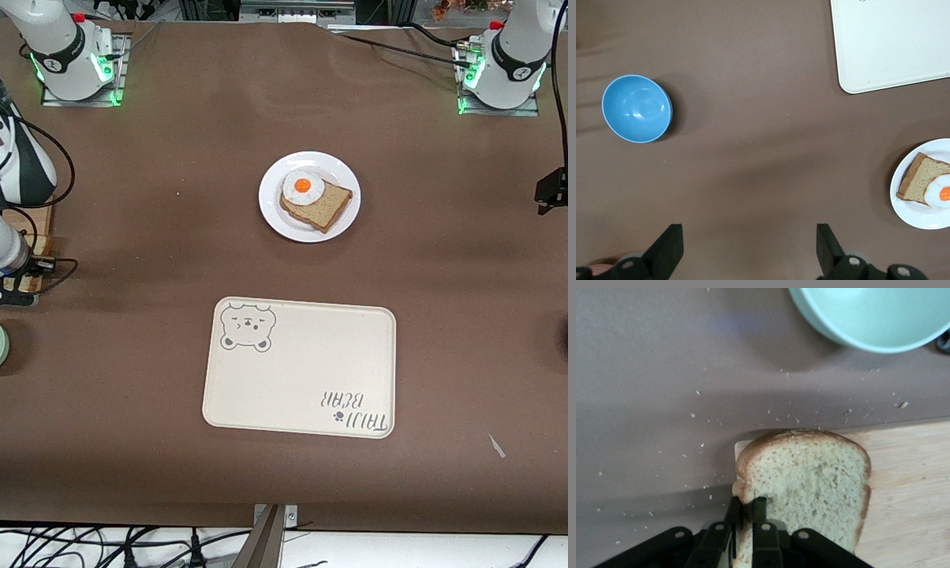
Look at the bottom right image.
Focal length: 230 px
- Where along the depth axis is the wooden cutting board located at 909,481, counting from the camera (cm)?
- That's 20.5 centimetres.
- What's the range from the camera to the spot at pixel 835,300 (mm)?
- 155 millimetres, roughly.
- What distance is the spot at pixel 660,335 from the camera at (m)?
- Close to 0.149 metres.
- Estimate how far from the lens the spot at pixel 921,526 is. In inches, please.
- Looks like 8.8 inches.
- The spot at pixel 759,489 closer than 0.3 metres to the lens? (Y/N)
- Y
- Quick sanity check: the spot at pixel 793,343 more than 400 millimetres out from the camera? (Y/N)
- N
